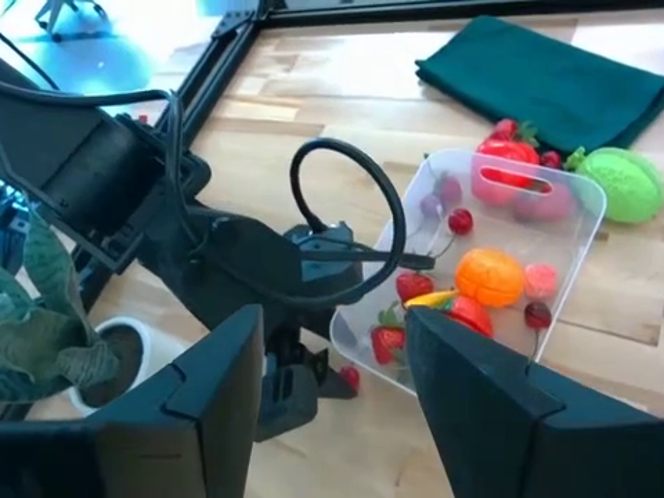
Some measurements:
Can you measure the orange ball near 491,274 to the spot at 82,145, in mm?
Straight line: 297 millimeters.

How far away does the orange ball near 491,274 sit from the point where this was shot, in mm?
I'd estimate 357 millimeters.

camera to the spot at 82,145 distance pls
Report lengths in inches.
Depth: 10 inches.

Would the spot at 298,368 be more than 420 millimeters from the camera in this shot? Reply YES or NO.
NO.

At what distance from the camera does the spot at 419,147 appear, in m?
I'd estimate 0.50 meters.

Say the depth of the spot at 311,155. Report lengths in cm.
It's about 55 centimeters away.

